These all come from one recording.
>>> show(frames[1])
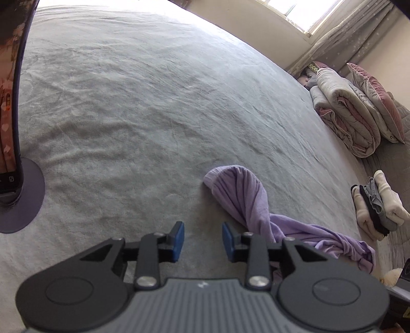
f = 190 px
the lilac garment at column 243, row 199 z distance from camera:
21.6 centimeters
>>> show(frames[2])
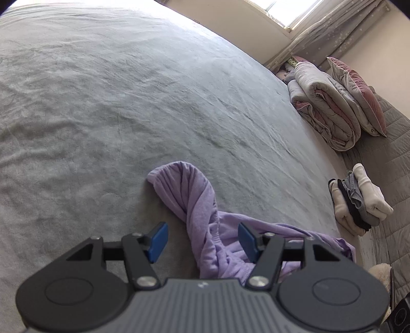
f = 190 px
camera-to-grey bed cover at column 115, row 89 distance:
26.0 centimeters
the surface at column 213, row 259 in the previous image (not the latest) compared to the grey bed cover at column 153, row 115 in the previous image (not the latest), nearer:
The surface at column 213, row 259 in the previous image (not the latest)
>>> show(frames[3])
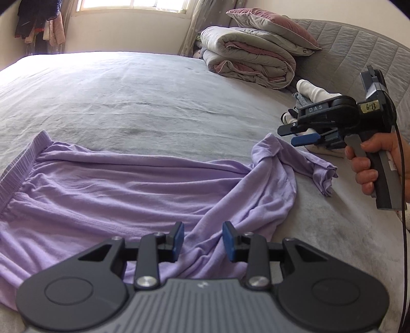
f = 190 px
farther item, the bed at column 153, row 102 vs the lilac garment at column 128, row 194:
The bed
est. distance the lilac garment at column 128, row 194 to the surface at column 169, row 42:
241.7 centimeters
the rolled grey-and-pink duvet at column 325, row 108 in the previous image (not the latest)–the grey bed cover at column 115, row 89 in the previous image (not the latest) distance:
105.9 centimeters
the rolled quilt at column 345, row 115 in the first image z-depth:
82.0 centimeters
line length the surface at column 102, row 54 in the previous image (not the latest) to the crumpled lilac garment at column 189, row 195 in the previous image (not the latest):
34.4 centimeters
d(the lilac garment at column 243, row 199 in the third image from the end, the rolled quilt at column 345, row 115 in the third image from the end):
105.5 centimeters
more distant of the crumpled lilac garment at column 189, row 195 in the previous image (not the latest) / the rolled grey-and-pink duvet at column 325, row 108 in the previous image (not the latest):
The rolled grey-and-pink duvet
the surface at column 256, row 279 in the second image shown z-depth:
6.1 centimeters
